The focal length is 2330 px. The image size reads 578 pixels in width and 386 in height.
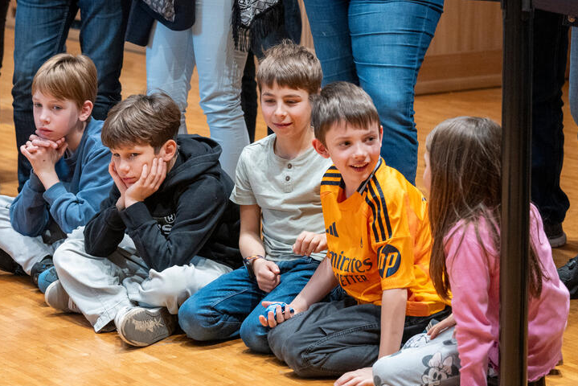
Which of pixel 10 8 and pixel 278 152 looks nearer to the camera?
pixel 278 152

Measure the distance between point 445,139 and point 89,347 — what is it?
148 centimetres

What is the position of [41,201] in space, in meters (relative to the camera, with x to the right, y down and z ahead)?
(-0.73, 0.02, 6.85)

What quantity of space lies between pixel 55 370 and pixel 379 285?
0.81 m

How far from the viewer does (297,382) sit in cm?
547

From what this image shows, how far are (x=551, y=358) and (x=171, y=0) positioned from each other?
7.97 feet

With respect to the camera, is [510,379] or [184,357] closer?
[510,379]

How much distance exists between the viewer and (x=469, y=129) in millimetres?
4811

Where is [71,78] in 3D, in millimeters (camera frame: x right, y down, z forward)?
(-637, -335, 6814)

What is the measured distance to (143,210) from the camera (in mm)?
6074

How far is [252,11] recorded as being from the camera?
6959mm

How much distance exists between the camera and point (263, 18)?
6.98 metres

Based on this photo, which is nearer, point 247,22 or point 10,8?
point 247,22

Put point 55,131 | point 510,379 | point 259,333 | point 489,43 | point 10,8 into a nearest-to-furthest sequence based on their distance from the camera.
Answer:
point 510,379 → point 259,333 → point 55,131 → point 489,43 → point 10,8

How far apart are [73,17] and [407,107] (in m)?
1.87

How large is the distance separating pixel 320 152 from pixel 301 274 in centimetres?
55

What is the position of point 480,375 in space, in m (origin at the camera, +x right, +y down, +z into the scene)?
(0.39, 0.38, 4.79)

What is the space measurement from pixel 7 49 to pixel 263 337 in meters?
11.2

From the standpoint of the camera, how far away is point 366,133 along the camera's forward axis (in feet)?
17.6

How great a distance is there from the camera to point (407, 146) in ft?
21.4

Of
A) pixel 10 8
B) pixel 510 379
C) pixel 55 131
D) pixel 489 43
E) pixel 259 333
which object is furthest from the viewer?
pixel 10 8

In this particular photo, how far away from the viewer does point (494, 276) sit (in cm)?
479

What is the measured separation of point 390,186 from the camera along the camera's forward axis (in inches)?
213
